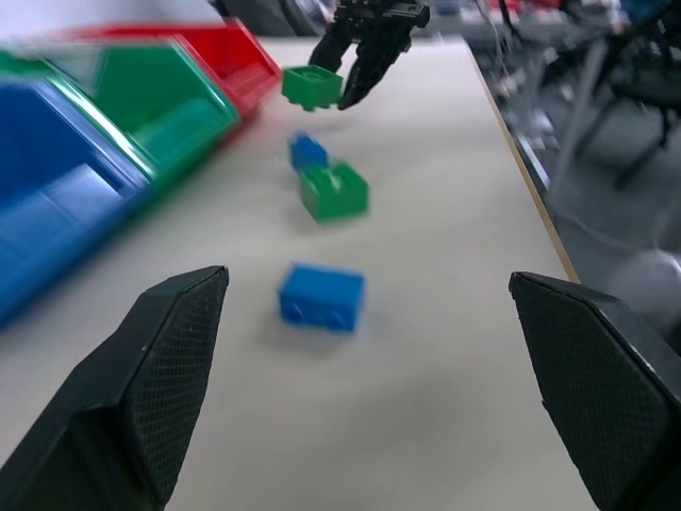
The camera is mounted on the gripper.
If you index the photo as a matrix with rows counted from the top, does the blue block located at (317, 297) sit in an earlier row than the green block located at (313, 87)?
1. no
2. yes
1
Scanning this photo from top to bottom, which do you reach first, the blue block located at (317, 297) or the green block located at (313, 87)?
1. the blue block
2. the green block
2
